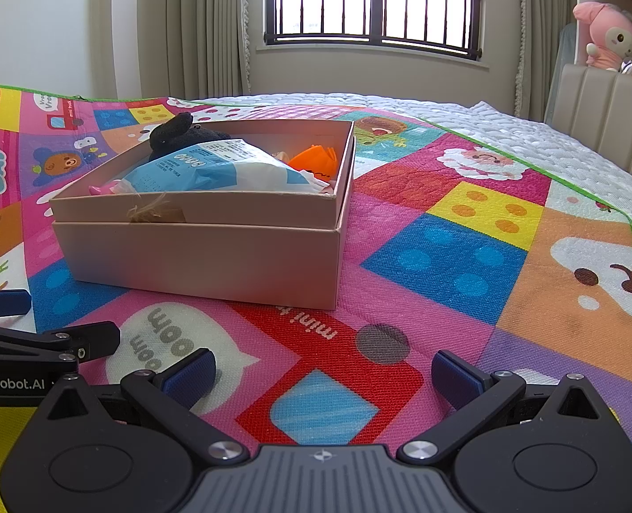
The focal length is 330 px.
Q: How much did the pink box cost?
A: I can't tell the box's price from a photo.
Q: checking depth order, the play mat located at (473, 250) or the beige cardboard box located at (212, 259) nearer the camera?
A: The beige cardboard box
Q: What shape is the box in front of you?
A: The box is rectangular.
Q: Is the spot located at (176, 133) more distant from the camera than 51 cm?
A: No
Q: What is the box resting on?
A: A colorful patterned mat
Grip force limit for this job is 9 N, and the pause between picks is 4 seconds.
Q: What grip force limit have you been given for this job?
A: 9 N
